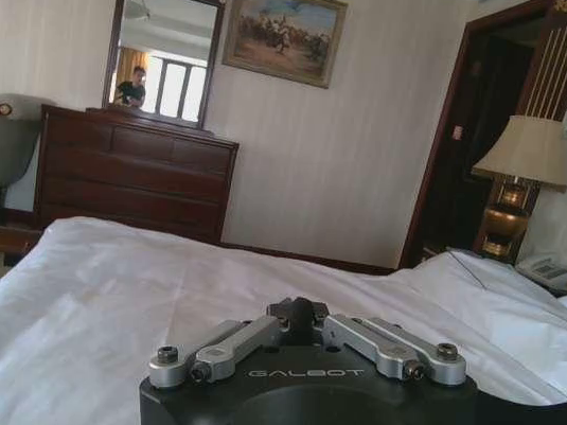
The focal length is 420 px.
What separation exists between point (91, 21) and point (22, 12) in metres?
0.42

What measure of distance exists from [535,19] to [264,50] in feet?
5.69

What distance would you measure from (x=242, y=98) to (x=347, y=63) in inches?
32.52

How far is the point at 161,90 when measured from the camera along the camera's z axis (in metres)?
2.88

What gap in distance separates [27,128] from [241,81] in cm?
141.9

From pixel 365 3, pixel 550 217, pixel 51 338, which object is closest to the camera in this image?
pixel 51 338

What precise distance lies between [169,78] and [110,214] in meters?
1.03

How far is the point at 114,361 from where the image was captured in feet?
1.88

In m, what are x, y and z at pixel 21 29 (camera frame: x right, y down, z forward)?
(-1.704, -1.195, 2.652)

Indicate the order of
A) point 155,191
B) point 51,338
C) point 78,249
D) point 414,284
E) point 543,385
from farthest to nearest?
point 155,191 → point 414,284 → point 78,249 → point 543,385 → point 51,338

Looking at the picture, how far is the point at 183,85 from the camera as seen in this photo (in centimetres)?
289.2

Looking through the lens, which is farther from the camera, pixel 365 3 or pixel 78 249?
pixel 365 3

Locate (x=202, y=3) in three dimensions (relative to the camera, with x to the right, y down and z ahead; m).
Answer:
(-0.543, -1.406, 2.789)

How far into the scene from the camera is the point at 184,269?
980mm

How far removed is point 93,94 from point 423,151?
250.9 centimetres

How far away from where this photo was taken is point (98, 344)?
1.982 ft

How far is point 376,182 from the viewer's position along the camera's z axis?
3368 mm

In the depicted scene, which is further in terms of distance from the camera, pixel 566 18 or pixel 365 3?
pixel 365 3

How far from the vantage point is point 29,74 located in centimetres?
271.7

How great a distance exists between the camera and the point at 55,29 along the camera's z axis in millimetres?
2689

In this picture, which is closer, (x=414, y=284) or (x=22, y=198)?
(x=414, y=284)

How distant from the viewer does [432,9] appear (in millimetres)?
3154

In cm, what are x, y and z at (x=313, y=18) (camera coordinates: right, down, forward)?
(21.1, -138.6, 298.6)
